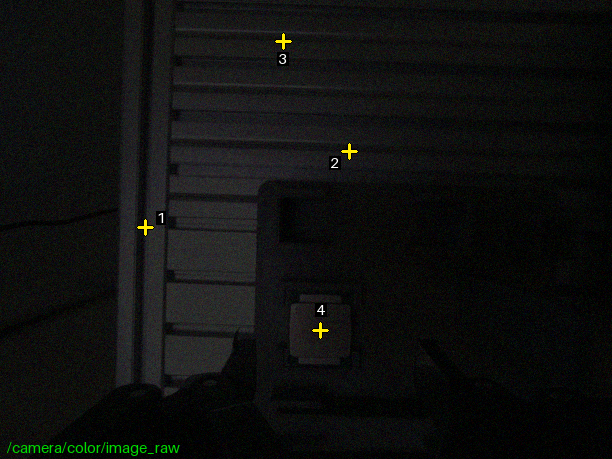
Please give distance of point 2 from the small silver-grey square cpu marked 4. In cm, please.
~12.9 cm.
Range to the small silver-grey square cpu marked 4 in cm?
~25.8 cm.
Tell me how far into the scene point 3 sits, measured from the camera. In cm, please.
~27.4 cm.
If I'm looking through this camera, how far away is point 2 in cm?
~27.6 cm.
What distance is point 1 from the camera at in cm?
~28.1 cm.
